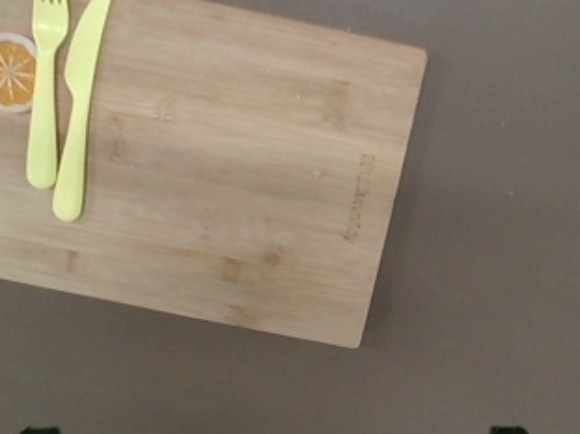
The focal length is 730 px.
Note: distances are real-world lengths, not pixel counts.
Q1. Please determine how far apart the spot at pixel <116, 118> and the spot at pixel <489, 151> are. Tell me briefly.
A1. My estimate is 28 cm.

Q2. How far is it from the spot at pixel <485, 155> over to the spot at pixel <558, 140>? Tell me briefly.
A2. ~6 cm

Q3. What distance is there between the spot at pixel <370, 71> and the spot at pixel <306, 56>? Tell me briefly.
A3. My estimate is 5 cm.

